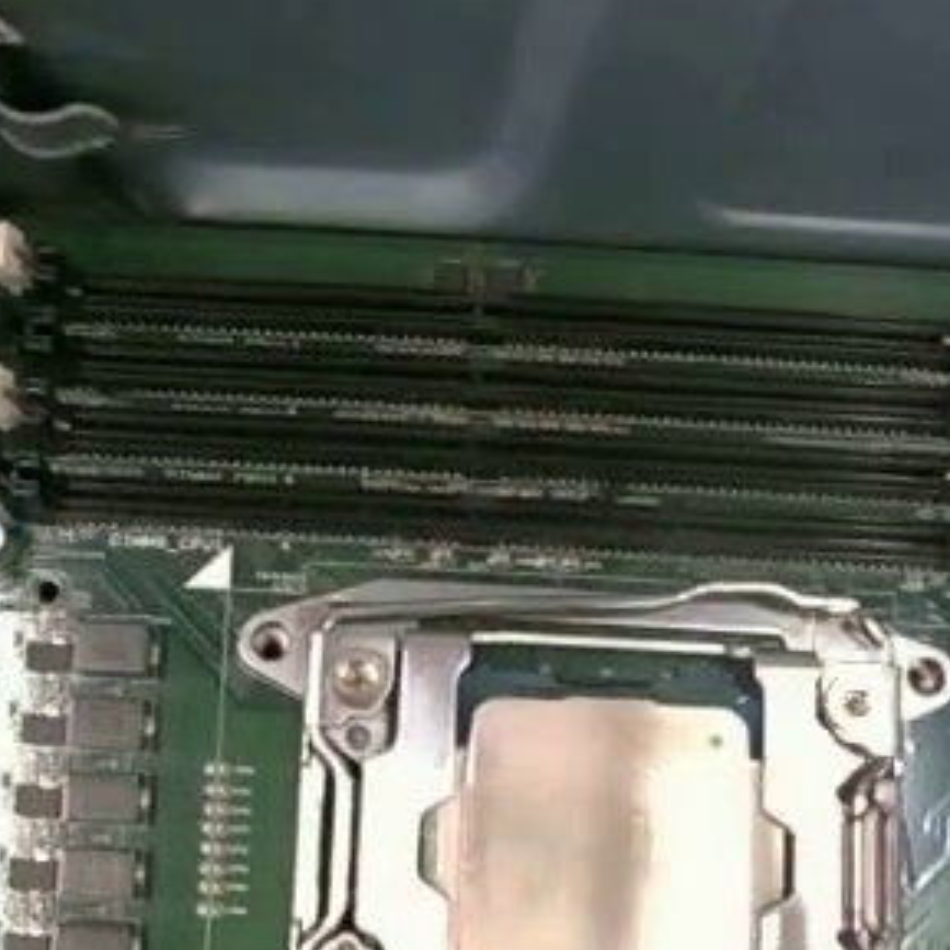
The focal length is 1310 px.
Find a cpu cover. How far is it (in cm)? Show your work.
Position in the image: (350, 853)
Opposite edges: (297, 862), (895, 872)
Apparent size = sqrt((895 - 297)**2 + (872 - 862)**2) = 598 px
Actual size ~ 8.2 cm
Distance = focal length * actual size / apparent size = 1310 * 8.2 / 598 = 18.0 cm
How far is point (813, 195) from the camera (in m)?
0.18
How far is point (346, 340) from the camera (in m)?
0.19
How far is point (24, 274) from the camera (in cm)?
17.7
